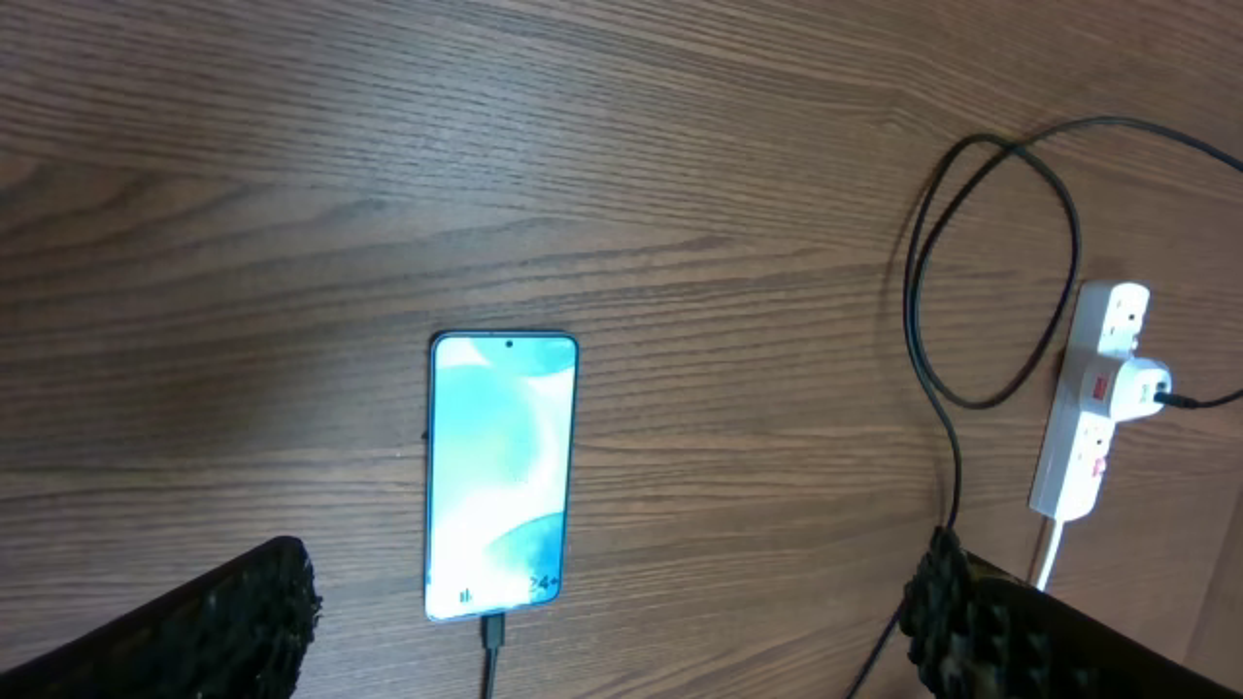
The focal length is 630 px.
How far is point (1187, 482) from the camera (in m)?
0.68
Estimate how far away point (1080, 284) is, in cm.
51.6
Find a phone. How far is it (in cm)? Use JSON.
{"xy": [502, 377], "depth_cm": 31.9}
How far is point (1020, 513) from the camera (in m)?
0.56
